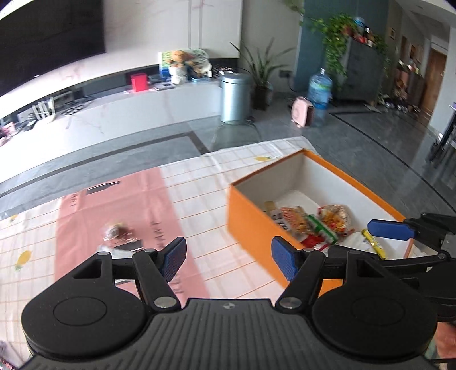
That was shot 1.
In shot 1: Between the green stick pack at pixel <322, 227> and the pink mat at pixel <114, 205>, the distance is 44 cm.
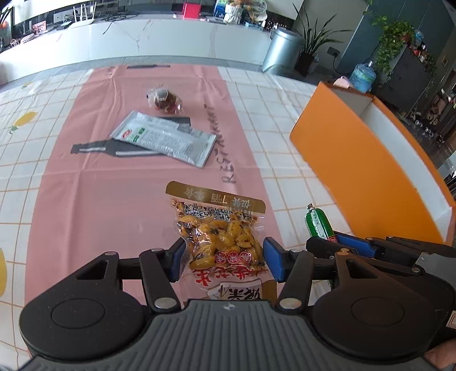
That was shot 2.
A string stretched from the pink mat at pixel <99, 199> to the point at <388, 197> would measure 34 cm.
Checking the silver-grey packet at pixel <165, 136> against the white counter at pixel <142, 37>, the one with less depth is the silver-grey packet.
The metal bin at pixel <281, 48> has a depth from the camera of 129 cm.
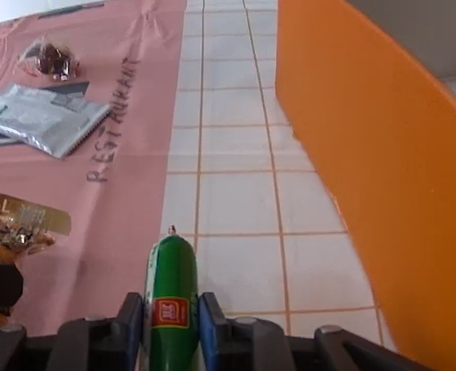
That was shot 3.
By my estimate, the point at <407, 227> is 16 cm from the camera.
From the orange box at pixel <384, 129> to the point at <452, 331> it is 9 cm.
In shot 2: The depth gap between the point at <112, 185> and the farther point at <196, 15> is 97 cm.
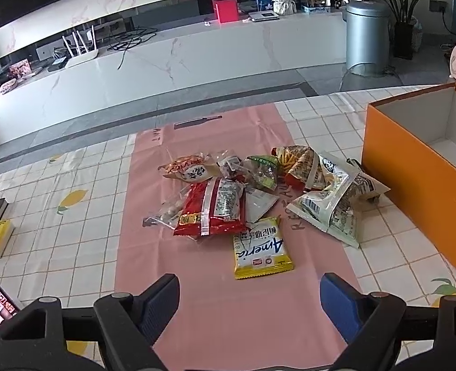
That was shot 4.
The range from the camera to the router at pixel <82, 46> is 172 cm.
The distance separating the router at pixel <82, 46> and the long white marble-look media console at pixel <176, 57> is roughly 60 cm.
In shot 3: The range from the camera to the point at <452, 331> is 13 cm.
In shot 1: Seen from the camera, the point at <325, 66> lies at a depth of 214 cm.
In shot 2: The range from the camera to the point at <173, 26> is 114 cm.
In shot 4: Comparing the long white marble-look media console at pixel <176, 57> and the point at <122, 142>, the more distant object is the long white marble-look media console at pixel <176, 57>.
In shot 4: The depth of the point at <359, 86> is 158 cm.
